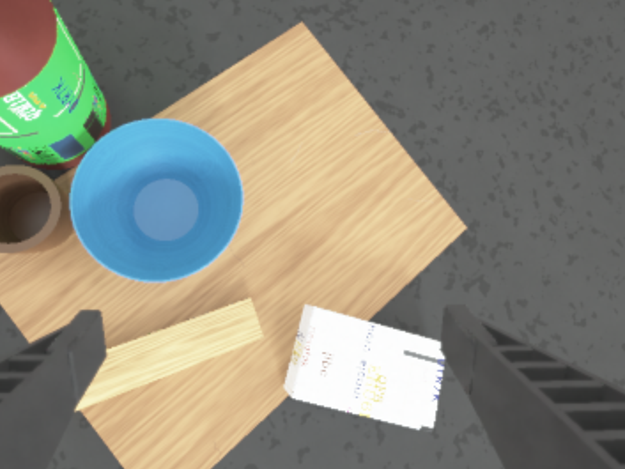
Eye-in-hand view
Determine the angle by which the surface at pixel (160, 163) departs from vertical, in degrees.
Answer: 37
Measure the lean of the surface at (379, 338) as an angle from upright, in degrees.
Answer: 90
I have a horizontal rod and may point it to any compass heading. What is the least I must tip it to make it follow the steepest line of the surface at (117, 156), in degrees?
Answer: 62
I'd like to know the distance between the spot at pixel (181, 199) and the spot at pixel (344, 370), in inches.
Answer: 5.9
